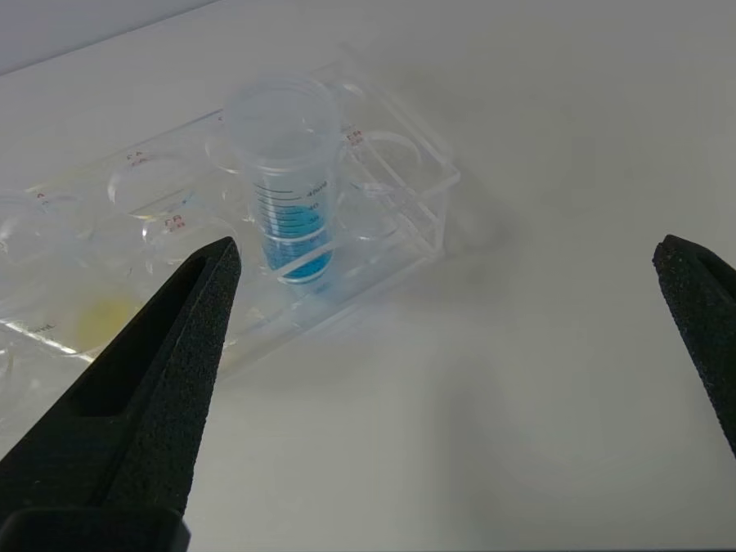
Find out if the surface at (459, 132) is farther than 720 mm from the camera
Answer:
Nope
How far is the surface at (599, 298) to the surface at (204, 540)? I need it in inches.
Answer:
8.0
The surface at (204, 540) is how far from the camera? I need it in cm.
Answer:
20.6
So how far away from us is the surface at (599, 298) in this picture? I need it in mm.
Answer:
253
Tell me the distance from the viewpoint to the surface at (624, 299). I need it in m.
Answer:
0.252
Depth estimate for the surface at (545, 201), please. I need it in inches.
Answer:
11.2
